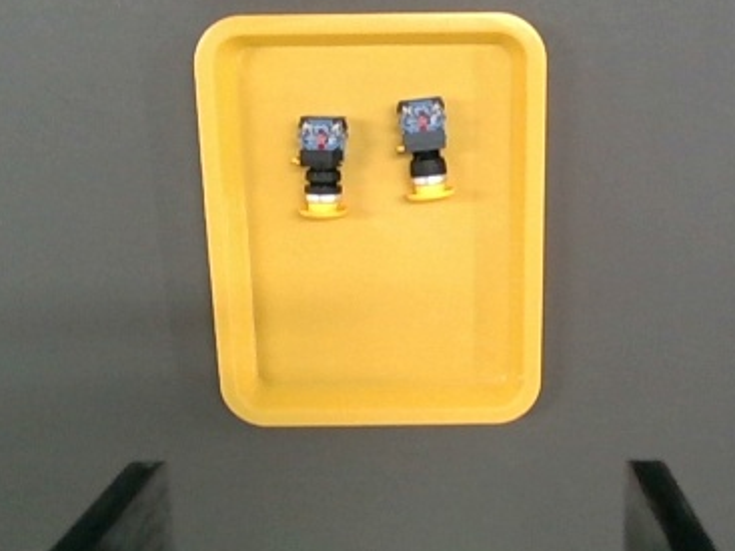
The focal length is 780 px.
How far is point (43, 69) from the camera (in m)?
0.615
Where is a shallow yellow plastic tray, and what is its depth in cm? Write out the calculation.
Location: (391, 313)
Endpoints: (371, 15), (371, 423)
Span in the image = 423 - 15 = 408 px
True span ≈ 33.7 cm
Depth = focal length * true span / span in the image = 780 * 33.7 / 408 = 64.4 cm
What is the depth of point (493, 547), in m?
0.708
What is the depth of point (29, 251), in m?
0.648
